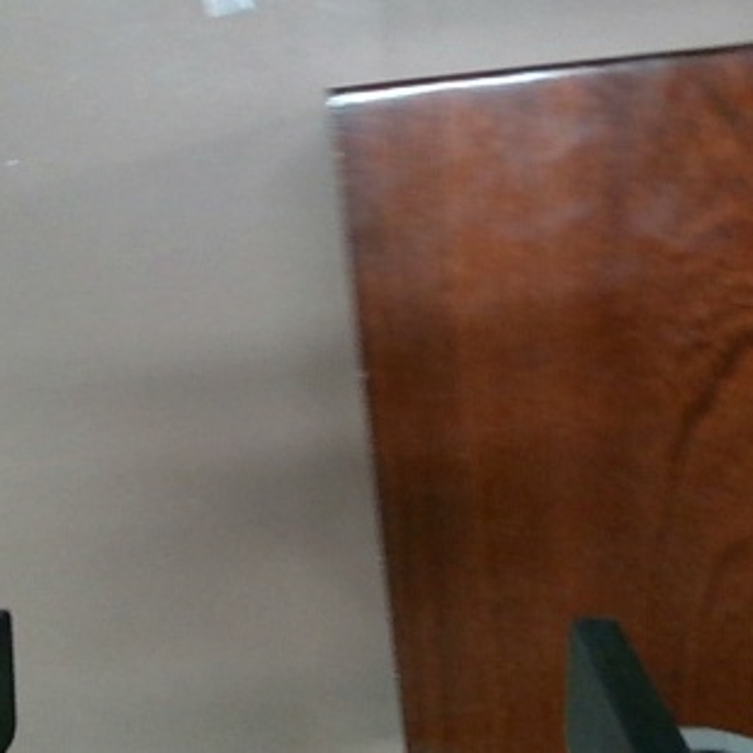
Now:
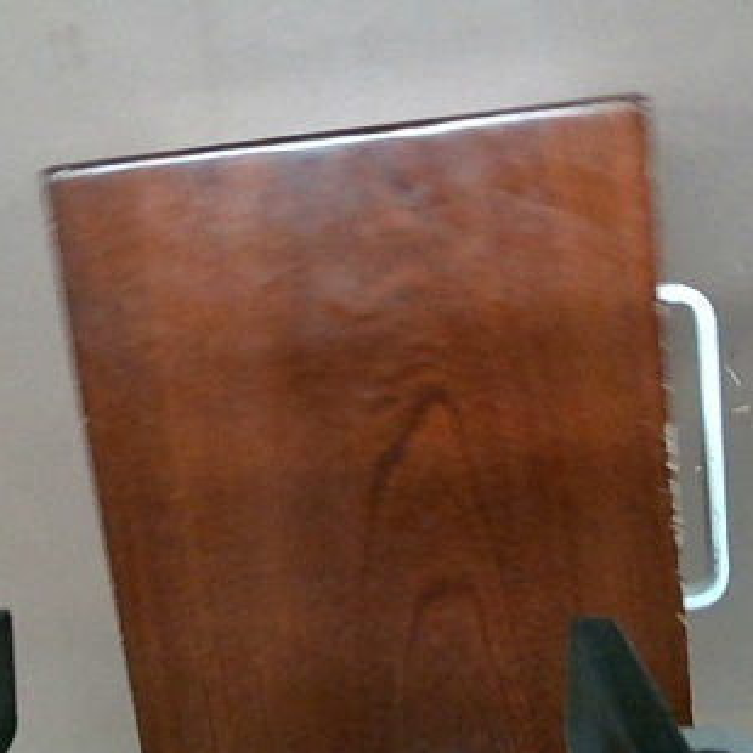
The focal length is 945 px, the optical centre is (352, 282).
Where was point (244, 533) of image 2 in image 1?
[534, 493]
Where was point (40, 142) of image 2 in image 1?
[195, 89]
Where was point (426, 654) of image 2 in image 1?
[722, 620]
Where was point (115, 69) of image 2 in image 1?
[281, 9]
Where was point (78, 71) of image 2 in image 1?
[241, 11]
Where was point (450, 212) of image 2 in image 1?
out of view
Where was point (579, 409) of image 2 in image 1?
out of view
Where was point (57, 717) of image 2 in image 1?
[189, 714]
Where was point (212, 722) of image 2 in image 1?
[485, 703]
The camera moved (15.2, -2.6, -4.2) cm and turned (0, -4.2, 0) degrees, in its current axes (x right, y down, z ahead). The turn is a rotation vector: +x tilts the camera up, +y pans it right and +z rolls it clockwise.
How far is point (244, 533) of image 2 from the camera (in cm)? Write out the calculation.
Same point in image 1: (534, 493)
Lens distortion: small
With the camera's turn undone = (534, 493) rotated by (0, 4.2, 0) degrees = (607, 497)
Disparity in x = 607 − 244 = 363 px
Pixels from centre = 607 − 352 = 255 px
Depth = (focal length × move right − pixels from centre × move ahead) / disparity = (945 × 15.2 − 255 × (-4.2)) / 363 = (14364 − (-1071)) / 363 = 15435 / 363 = 42.5 cm
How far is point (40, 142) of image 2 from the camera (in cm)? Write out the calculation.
Same point in image 1: (195, 89)
Lens distortion: small
With the camera's turn undone = (195, 89) rotated by (0, 4.2, 0) degrees = (265, 91)
Disparity in x = 265 − 40 = 225 px
Pixels from centre = 265 − 352 = -87 px
Depth = (focal length × move right − pixels from centre × move ahead) / disparity = (945 × 15.2 − (-87) × (-4.2)) / 225 = (14364 − 365.4) / 225 = 13998.6 / 225 = 62.2 cm
